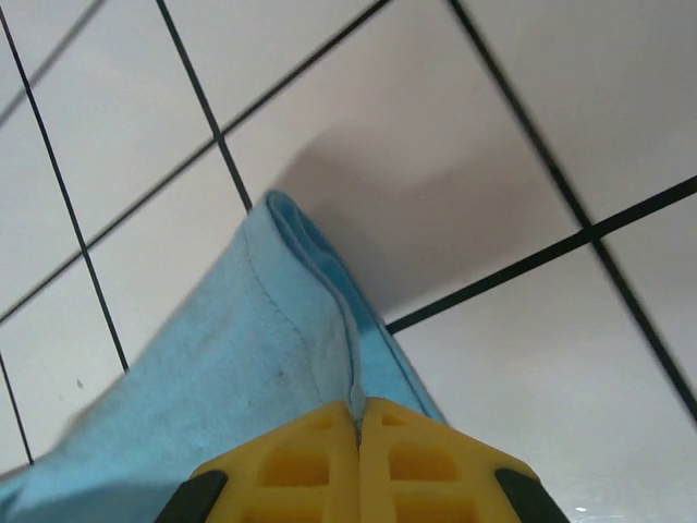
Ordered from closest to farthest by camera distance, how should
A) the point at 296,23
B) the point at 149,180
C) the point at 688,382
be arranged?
1. the point at 688,382
2. the point at 296,23
3. the point at 149,180

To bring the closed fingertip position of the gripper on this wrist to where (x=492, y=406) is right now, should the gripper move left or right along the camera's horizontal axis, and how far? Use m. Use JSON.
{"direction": "right", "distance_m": 0.043}

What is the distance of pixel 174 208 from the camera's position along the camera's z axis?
0.618 ft

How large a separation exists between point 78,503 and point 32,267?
0.127 meters

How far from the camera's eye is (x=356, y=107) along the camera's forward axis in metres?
0.150

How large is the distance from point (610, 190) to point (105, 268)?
213 millimetres

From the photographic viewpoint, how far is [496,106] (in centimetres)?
13.1

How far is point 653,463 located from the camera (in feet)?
0.379

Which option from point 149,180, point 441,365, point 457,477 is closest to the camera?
point 457,477

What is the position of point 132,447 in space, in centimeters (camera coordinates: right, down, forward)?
(-9.6, 8.0, 18.9)

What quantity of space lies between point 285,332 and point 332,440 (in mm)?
79

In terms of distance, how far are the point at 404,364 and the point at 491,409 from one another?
1.19 inches

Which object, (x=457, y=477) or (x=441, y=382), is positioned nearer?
(x=457, y=477)

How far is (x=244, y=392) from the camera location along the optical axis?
0.159m

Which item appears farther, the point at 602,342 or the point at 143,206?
the point at 143,206

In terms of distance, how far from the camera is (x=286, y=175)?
163 millimetres

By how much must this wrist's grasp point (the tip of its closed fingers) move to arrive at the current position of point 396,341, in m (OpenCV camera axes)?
(0.014, -0.009, 0.053)

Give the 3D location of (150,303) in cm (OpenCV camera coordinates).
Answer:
(-9.0, 1.7, 19.6)

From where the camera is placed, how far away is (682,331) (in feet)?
0.368

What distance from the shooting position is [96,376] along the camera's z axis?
0.214 metres

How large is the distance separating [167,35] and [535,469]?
0.220 metres

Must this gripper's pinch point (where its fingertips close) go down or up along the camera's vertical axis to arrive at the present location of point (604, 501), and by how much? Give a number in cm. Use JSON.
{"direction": "down", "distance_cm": 3.2}

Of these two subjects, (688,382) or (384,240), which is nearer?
(688,382)

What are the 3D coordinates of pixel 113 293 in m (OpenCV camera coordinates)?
(-0.113, 0.013, 0.207)

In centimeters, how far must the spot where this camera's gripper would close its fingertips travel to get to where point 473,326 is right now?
5.8

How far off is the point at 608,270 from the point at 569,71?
58 mm

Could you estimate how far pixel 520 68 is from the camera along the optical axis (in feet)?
0.418
